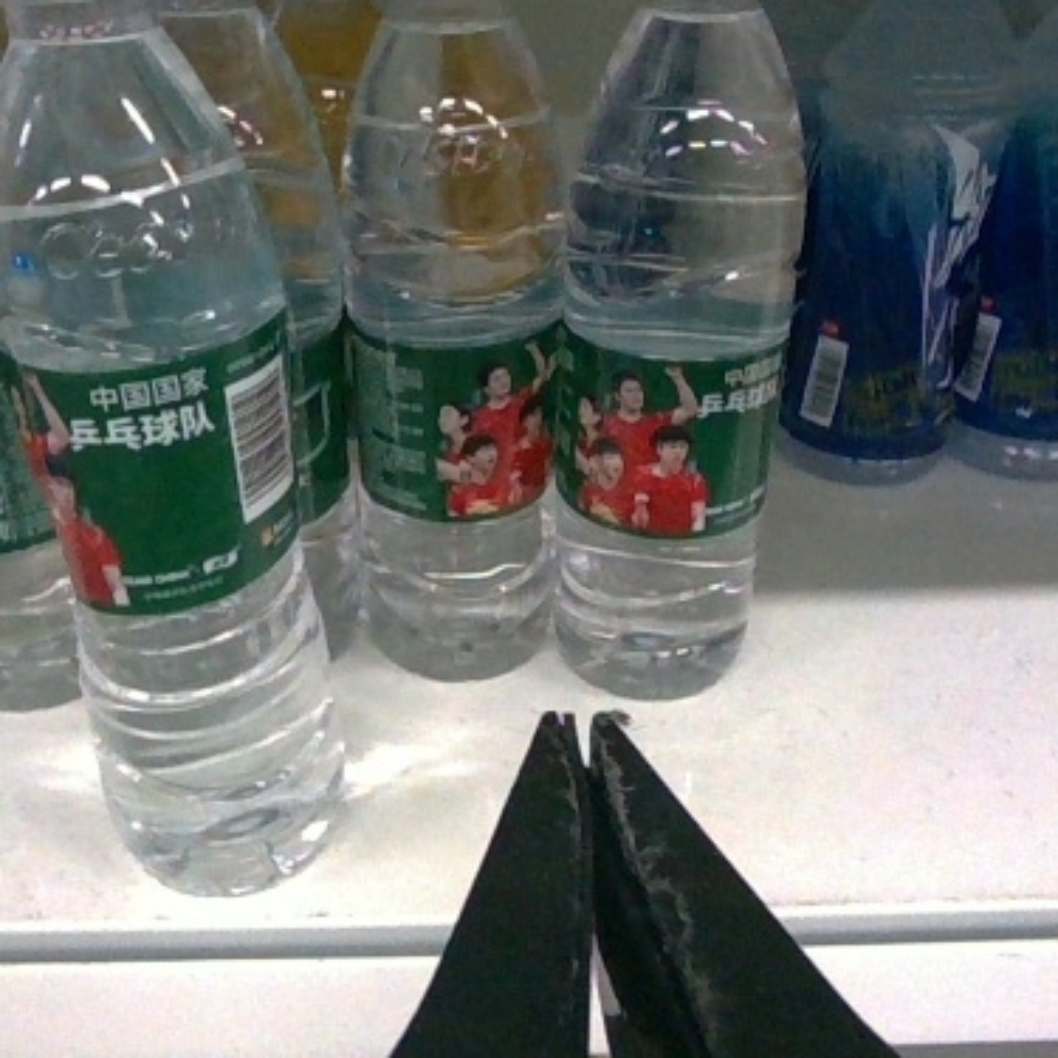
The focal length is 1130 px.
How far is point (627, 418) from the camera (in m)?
0.300
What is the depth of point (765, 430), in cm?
30.8
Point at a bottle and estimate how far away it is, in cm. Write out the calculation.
Pixel: (125, 246)
Opposite edges: (25, 408), (284, 350)
Span in the image = sqrt((284 - 25)**2 + (408 - 350)**2) = 265 px
Physical span ~ 5.2 cm
Distance = focal length * physical span / span in the image = 1130 * 5.2 / 265 = 22.2 cm
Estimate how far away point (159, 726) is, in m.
0.254
